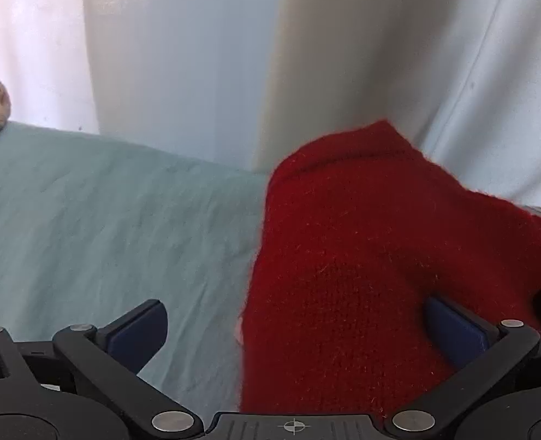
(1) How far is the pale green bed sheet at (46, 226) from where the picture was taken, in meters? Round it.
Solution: 0.24 m.
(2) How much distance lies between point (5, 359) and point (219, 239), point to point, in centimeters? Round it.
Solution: 18 cm.
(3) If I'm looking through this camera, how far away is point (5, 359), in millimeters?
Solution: 74 mm.
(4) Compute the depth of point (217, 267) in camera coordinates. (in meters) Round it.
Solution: 0.23 m.
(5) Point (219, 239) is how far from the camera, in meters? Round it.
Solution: 0.25 m.
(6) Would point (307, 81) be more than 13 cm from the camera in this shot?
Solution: Yes.
